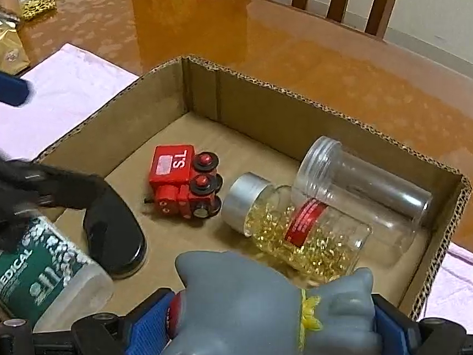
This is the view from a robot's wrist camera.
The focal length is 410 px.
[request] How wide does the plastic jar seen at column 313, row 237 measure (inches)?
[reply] 1.7 inches or so.
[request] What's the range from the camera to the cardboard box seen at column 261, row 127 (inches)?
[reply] Estimated at 13.2 inches.
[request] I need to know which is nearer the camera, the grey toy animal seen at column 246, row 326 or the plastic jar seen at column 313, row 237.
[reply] That would be the grey toy animal.
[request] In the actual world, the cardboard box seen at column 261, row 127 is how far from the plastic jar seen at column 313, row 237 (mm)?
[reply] approx 129 millimeters
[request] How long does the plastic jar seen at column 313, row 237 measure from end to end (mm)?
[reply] Around 92 millimeters long.
